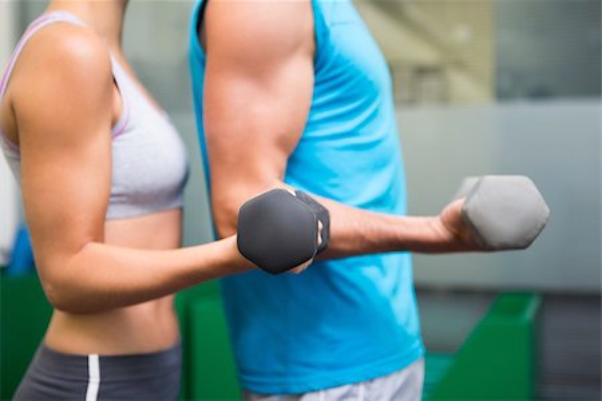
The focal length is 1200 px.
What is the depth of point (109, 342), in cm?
140.4
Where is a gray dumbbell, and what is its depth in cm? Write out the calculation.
Location: (503, 210)
Opposite edges: (458, 191), (543, 226)
Size in the image = sqrt((543 - 458)^2 + (226 - 191)^2) = 92 px
True size ≈ 10.0 cm
Distance from the camera = focal length * true size / size in the image = 1200 * 10.0 / 92 = 130.4 cm
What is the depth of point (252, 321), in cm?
146.0
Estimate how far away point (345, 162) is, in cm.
141.3
